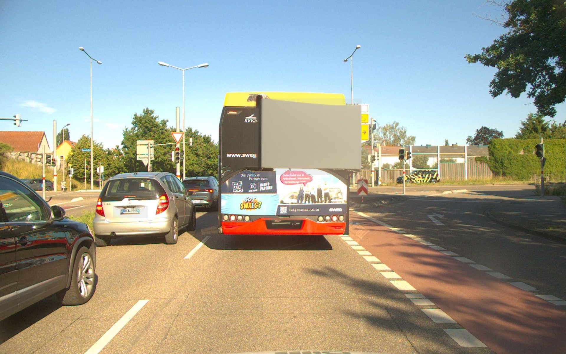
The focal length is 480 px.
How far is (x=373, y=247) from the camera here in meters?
10.1

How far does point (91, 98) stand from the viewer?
44.3 meters

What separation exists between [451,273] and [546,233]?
6354mm

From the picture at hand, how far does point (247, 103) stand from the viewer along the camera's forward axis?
9.07 meters

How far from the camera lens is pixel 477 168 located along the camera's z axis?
66245 millimetres

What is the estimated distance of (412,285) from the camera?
6.70m

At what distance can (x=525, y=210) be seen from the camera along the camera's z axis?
18563 millimetres

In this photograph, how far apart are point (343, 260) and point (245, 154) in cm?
263

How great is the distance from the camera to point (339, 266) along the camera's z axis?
806cm

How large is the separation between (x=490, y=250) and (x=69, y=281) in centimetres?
810

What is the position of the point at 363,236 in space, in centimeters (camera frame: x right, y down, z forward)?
(191, 149, 1200)

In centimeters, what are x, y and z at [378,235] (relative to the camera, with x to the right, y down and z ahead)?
(230, 150, 1212)

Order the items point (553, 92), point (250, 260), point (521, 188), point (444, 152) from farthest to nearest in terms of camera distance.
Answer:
point (444, 152)
point (521, 188)
point (553, 92)
point (250, 260)

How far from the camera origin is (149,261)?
8.73m

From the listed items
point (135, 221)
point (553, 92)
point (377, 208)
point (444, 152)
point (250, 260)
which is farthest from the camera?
point (444, 152)

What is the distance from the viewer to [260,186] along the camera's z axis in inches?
356

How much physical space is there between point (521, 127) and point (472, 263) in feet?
256

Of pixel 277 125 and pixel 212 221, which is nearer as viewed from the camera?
pixel 277 125

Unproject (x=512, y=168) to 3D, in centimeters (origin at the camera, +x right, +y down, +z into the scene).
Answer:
(3049, -67, 6465)

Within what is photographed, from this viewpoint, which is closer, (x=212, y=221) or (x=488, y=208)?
(x=212, y=221)

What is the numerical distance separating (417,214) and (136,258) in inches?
496

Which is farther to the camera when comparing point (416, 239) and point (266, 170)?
point (416, 239)

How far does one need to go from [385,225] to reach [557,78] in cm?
755
